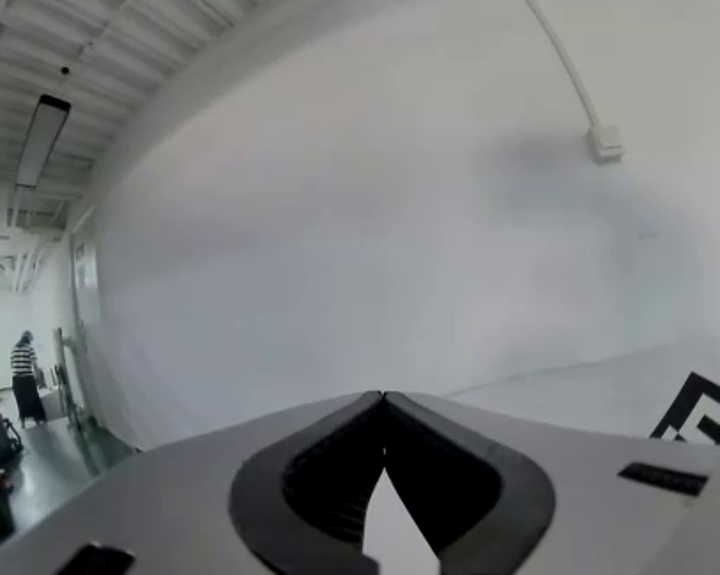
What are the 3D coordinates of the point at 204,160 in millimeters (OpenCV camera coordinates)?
(-714, -561, 1052)

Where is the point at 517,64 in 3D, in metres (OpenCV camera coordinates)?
(0.445, -0.640, 0.542)

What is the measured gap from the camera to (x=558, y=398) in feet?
1.913

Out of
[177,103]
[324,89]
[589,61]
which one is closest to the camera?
[589,61]

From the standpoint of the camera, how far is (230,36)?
0.987m

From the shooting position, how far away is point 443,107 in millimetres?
645

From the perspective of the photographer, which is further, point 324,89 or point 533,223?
point 324,89

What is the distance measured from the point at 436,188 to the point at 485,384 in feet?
1.826

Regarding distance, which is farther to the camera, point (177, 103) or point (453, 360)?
point (177, 103)

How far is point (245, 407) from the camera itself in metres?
1.044

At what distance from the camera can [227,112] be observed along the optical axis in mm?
985

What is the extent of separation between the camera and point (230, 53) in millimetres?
982

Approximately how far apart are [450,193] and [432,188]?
0.169ft

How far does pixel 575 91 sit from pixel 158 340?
2.057 metres

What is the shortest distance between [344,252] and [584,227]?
2.206 feet

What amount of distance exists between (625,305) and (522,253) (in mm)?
315

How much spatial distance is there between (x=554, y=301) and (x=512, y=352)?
17.4 cm

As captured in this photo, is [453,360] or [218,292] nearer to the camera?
[453,360]

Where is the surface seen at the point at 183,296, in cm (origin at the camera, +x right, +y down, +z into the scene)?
(-83.4, 5.2, 115.9)

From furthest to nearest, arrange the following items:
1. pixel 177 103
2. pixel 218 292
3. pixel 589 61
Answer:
pixel 177 103, pixel 218 292, pixel 589 61

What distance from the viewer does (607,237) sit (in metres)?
0.510

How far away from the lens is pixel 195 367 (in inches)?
45.74

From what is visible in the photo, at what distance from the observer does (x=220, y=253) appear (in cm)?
102.7
